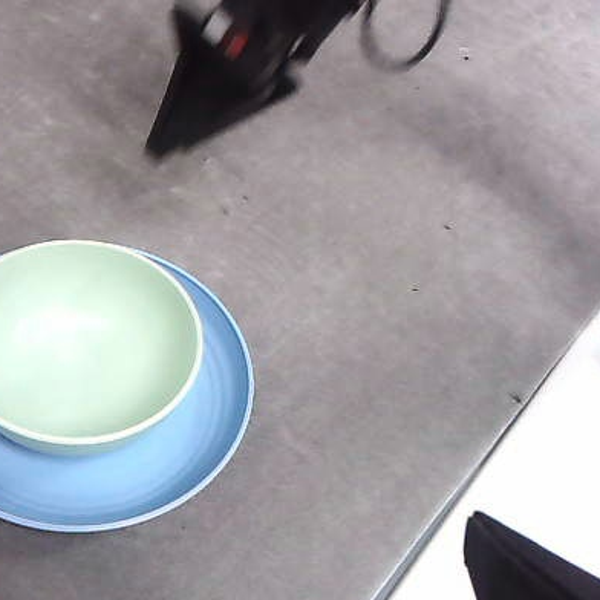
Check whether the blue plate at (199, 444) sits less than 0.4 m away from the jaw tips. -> Yes.
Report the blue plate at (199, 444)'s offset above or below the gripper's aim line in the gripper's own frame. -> Down 0.113 m.
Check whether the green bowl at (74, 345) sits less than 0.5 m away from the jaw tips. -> Yes.
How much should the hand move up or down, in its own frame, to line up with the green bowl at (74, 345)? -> Down 0.067 m.
